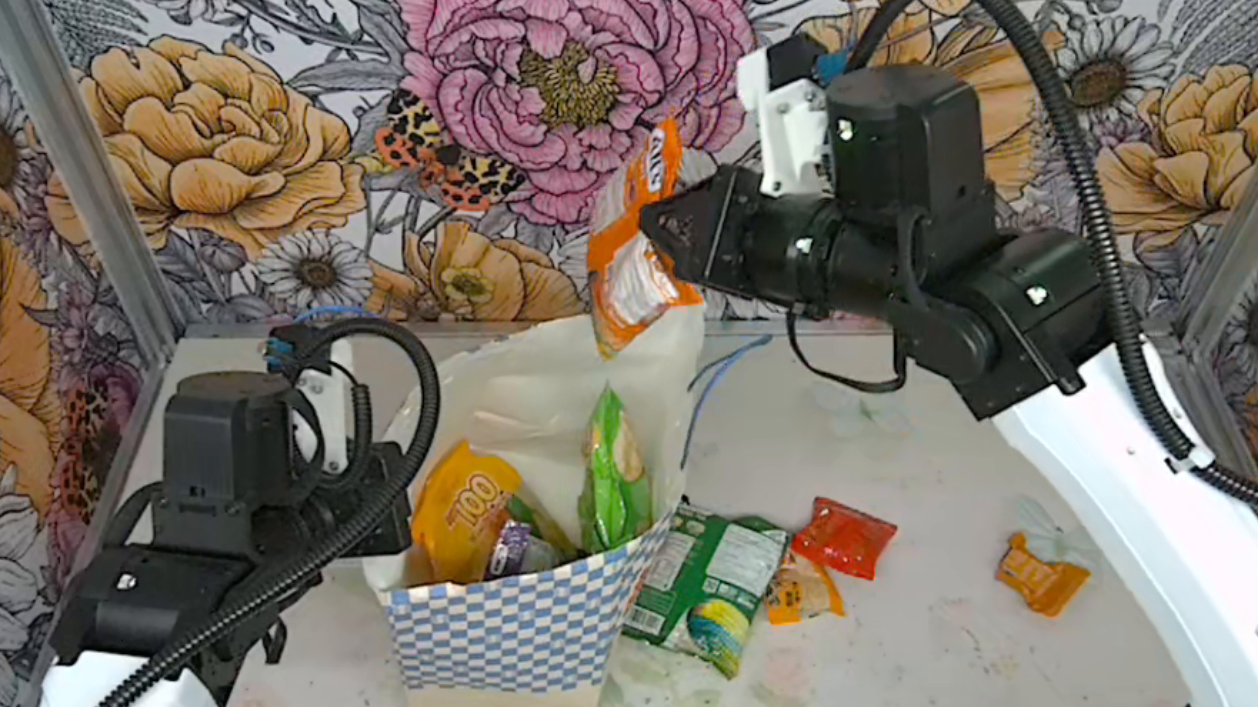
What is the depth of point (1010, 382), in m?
0.488
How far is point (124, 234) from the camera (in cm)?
112.2
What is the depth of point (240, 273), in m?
1.208
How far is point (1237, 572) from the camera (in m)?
0.473
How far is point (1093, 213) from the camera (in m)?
0.443
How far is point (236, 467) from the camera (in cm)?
54.2
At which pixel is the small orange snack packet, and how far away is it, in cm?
(1048, 589), 101.2 cm
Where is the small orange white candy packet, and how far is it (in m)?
(803, 589), 0.992 m
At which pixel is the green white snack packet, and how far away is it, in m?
(701, 582), 0.987 m
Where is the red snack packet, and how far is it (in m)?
(847, 540), 1.012 m
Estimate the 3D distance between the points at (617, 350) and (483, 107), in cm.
39.9
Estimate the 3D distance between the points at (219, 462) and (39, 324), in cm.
60.5
